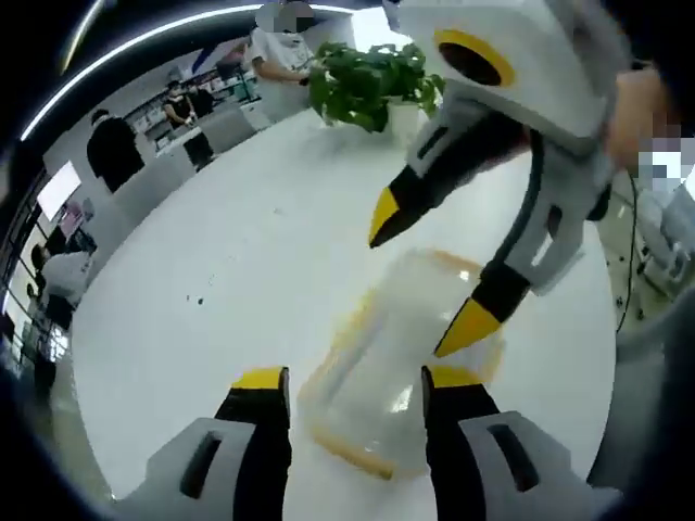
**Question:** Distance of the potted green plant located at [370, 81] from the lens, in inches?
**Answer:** 14.9

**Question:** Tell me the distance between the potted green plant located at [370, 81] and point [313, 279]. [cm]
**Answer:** 42.1

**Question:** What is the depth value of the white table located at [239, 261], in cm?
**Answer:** 32.7

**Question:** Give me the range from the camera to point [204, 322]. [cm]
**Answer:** 25.9

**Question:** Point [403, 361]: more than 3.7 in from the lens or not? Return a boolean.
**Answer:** True

